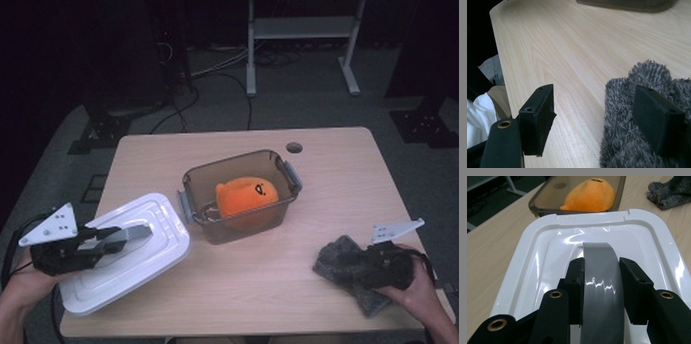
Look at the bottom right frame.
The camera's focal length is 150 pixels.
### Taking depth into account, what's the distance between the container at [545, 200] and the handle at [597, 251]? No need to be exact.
25 centimetres

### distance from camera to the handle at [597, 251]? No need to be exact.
11 centimetres

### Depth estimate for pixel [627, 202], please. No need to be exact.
47 centimetres

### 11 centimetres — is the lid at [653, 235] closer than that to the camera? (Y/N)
N

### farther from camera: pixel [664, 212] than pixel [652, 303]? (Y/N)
Y

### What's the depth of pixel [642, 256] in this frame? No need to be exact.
14 centimetres

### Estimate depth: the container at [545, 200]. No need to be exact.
31 centimetres

